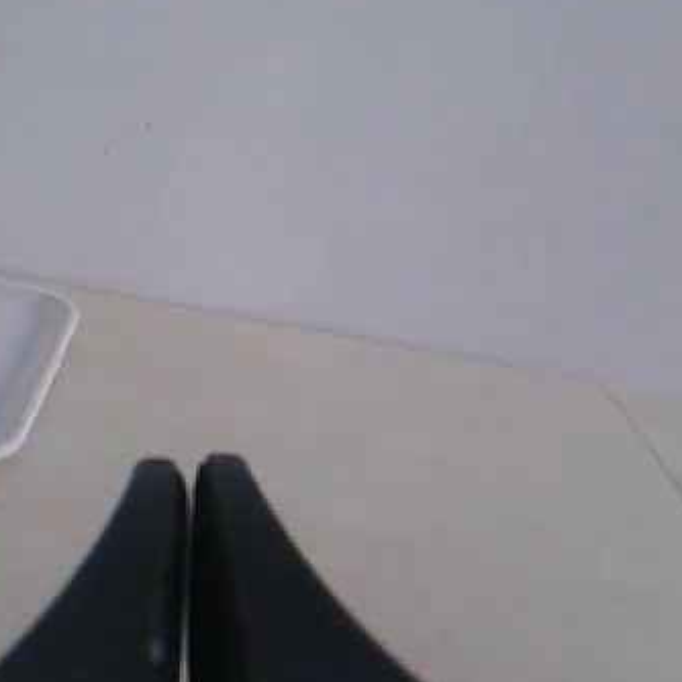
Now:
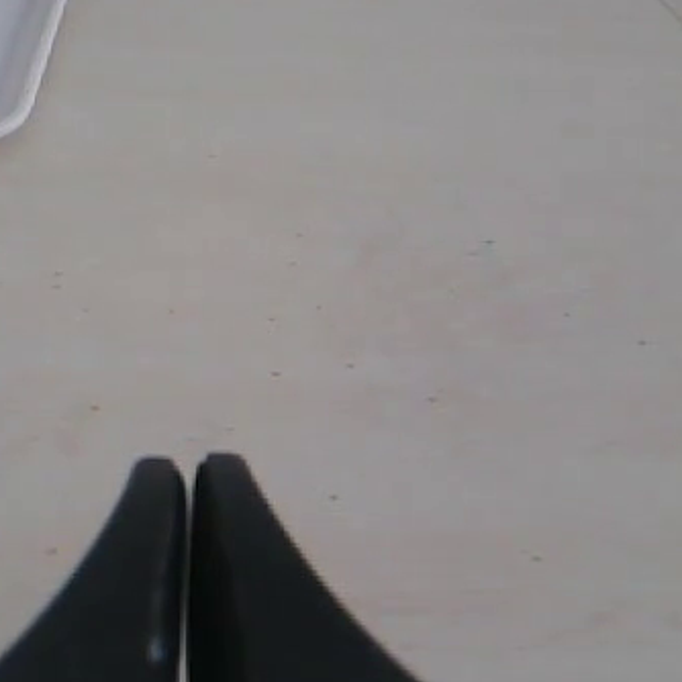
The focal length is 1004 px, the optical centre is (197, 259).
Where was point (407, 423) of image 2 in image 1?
out of view
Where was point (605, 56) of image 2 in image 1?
[565, 453]
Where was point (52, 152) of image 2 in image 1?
[39, 481]
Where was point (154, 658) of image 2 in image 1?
on the gripper
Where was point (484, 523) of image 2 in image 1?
out of view
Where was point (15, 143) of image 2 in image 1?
[5, 468]
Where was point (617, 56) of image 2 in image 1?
[576, 455]
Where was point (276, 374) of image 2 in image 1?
out of view
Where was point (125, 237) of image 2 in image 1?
hidden
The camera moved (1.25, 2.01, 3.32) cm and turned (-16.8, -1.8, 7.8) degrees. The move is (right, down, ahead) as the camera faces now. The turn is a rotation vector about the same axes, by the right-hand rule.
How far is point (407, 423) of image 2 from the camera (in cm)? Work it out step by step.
Same point in image 1: out of view, so can't triangulate
Depth ≈ 35.0 cm
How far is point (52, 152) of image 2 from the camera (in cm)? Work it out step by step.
Same point in image 1: (39, 481)
Lens distortion: small
With the camera's turn undone = (39, 481) rotated by (16.8, 1.8, -7.8) degrees = (85, 200)
Shift in y = 200 - 152 = 48 px
Pixels from centre = 200 - 259 = -59 px
Depth = (focal length * move down - pixels from centre * move ahead) / shift = (1004 * 2.01 - (-59) * 3.32) / 48 = (2018.04 - (-195.88)) / 48 = 2213.92 / 48 = 46.1 cm
